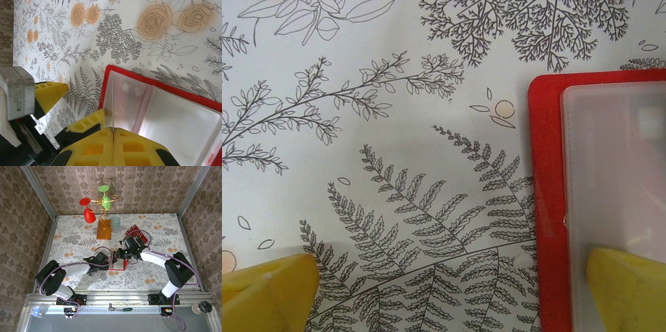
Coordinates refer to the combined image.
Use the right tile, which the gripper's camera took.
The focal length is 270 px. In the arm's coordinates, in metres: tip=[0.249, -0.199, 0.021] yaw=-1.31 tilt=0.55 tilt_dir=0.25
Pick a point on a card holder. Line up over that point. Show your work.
Card holder: at (545, 174)
Where the gripper would land: (451, 259)
Offset right in the image ≈ 0.035 m
Offset up in the image ≈ 0.031 m
Image right, in the arm's axes = (cos(yaw), sin(yaw)) = (cos(-1.31), sin(-1.31)) = (0.258, -0.966)
Image up, in the arm's axes = (-sin(yaw), cos(yaw)) = (0.966, 0.258)
Move = offset right × image right + offset up × image up = 0.035 × (0.258, -0.966) + 0.031 × (0.966, 0.258) = (0.039, -0.026) m
New position = tip + move = (0.249, -0.199) + (0.039, -0.026) = (0.288, -0.225) m
Distance to move = √(0.039² + (-0.026)²) = 0.047 m
Lined up before moving (within 0.02 m)? 0.047 ≥ 0.02, so no
